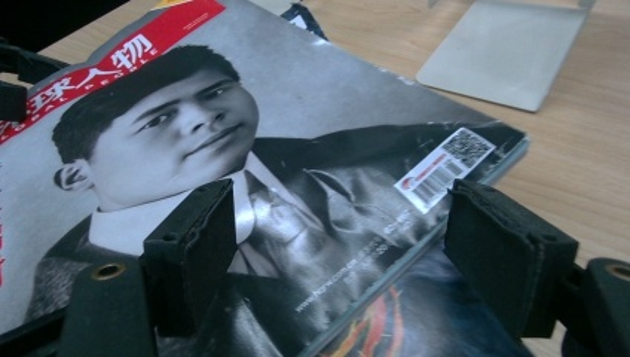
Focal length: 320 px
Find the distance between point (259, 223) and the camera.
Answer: about 10.4 cm
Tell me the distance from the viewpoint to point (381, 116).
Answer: about 13.8 cm
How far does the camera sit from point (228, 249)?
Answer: about 8.9 cm
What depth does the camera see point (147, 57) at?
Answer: about 21.7 cm
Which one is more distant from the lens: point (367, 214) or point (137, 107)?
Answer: point (137, 107)
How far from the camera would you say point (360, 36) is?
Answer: about 29.5 cm
